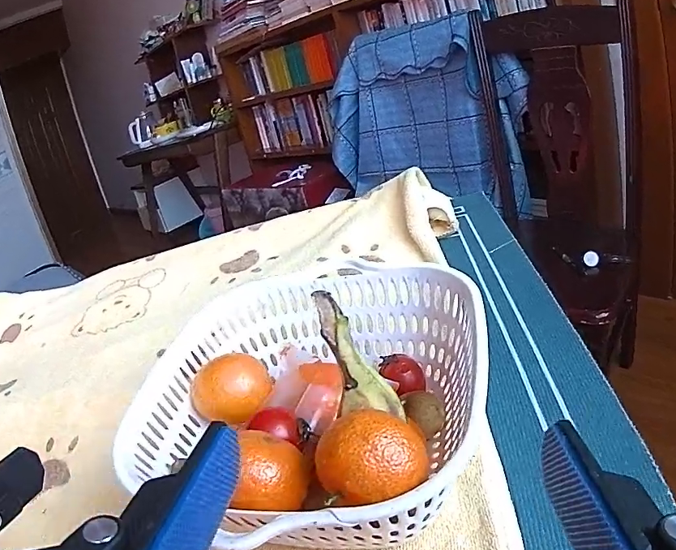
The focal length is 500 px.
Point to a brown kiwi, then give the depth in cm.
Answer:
[429,410], 24.0 cm

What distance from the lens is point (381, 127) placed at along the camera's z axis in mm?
1412

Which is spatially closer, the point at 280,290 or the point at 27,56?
the point at 280,290

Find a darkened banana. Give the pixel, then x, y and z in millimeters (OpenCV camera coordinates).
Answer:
[353,366], at (6, 36, 198)

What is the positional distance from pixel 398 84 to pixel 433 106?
130 mm

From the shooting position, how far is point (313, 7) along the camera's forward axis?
62.36 inches

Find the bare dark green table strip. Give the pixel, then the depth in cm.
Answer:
(522, 337), 31.4 cm

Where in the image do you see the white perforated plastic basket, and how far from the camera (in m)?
[392,297], 0.283 m

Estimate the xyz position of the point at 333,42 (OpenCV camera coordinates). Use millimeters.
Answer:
(-31, -865, 1723)

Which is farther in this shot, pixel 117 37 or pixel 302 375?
pixel 117 37

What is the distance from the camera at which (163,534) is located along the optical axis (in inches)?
2.90

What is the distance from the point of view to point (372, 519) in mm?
144

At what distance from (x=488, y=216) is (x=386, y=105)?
97.4 centimetres

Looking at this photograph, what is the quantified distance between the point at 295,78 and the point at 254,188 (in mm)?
533

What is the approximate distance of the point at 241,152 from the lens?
2346 millimetres

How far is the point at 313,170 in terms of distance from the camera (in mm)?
1751

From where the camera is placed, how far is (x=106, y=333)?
45.9cm

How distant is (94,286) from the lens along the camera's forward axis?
0.567 meters

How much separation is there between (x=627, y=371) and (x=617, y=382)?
0.050 metres

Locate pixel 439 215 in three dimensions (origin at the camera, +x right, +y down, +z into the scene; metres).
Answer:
(0.096, -0.057, 0.469)

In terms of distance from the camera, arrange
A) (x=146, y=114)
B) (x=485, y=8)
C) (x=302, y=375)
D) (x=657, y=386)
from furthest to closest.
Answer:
(x=146, y=114) → (x=485, y=8) → (x=657, y=386) → (x=302, y=375)
